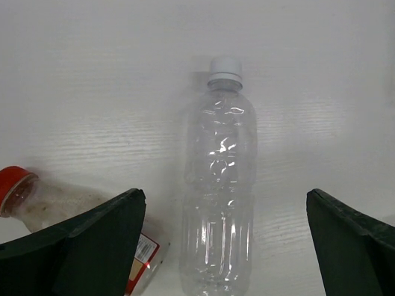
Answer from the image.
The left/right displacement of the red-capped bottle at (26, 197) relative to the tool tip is 161 millimeters to the left.
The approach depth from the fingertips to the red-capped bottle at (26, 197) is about 41 millimeters.
